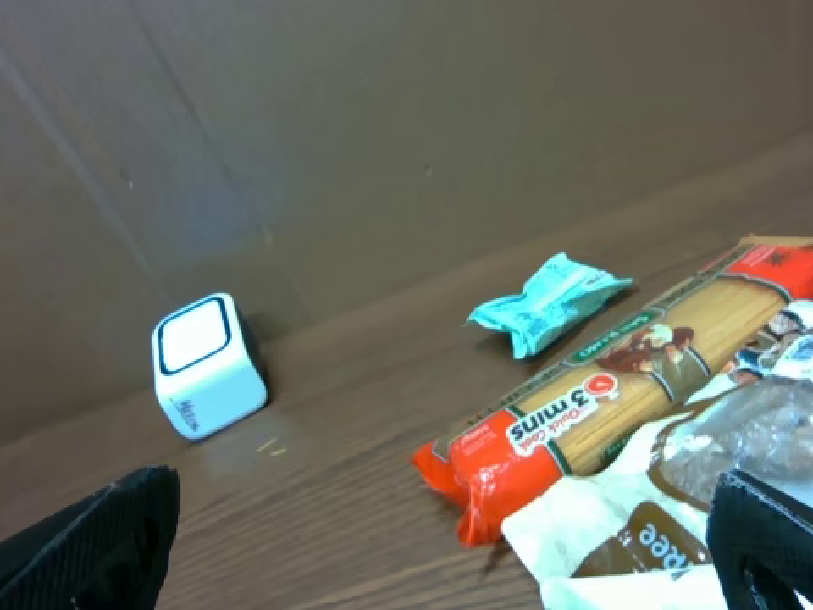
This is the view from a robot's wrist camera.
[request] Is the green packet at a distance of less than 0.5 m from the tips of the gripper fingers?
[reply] Yes
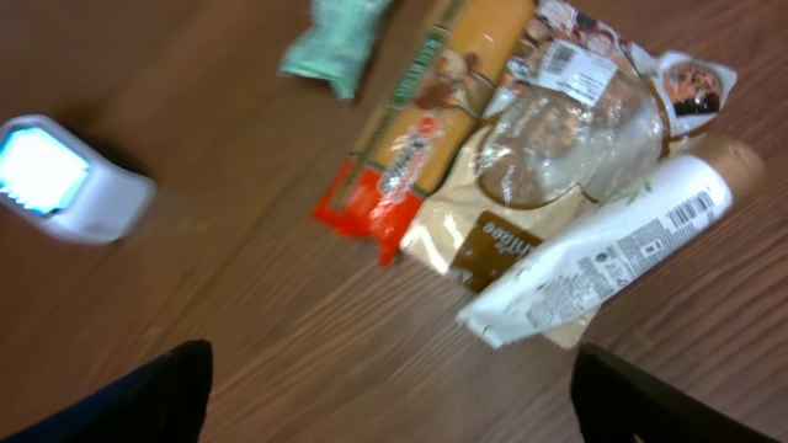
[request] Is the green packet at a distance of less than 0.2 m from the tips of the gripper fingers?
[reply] No
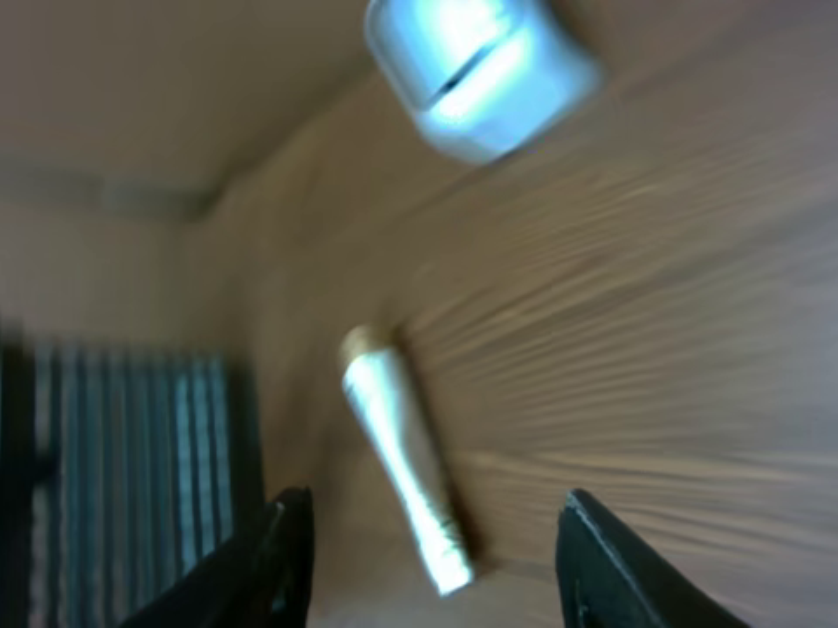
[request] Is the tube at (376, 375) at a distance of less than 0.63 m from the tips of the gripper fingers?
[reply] Yes
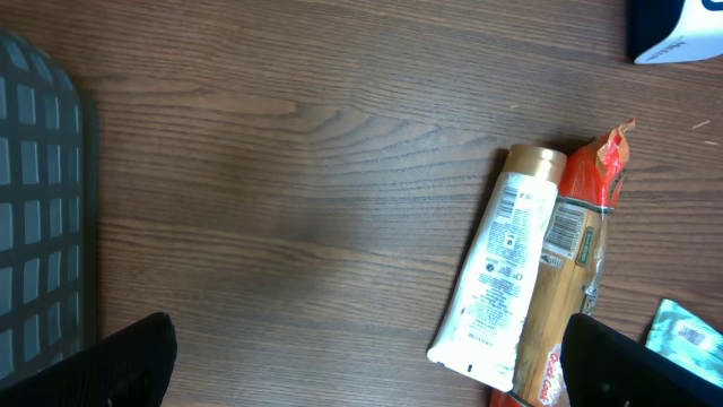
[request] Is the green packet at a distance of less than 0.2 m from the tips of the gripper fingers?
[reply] No
